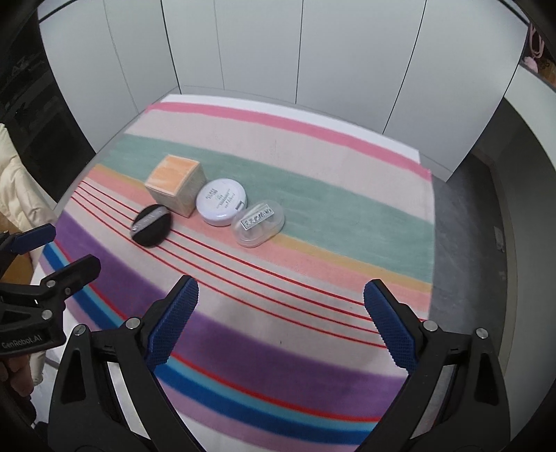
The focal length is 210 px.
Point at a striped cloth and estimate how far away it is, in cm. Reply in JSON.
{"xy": [280, 360], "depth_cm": 16.3}
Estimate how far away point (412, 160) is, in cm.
29.6
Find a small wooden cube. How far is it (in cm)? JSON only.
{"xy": [174, 184], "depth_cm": 20.1}
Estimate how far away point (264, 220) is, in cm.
21.6
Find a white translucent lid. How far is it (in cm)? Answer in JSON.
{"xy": [259, 222], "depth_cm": 21.5}
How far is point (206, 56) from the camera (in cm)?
93.0
